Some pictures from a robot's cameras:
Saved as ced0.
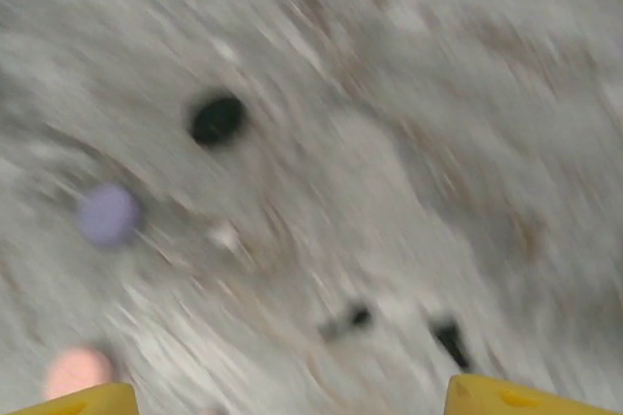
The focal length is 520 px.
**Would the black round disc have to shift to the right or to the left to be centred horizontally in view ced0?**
right

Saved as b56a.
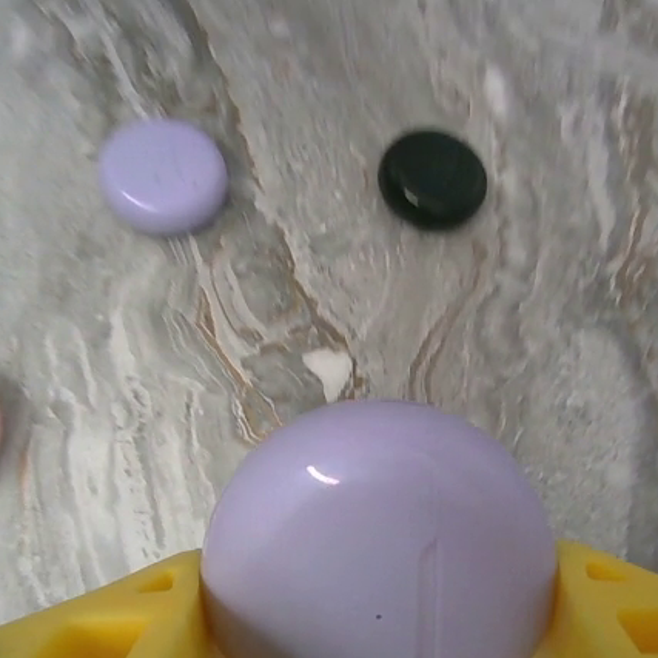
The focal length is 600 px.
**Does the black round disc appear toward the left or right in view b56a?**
right

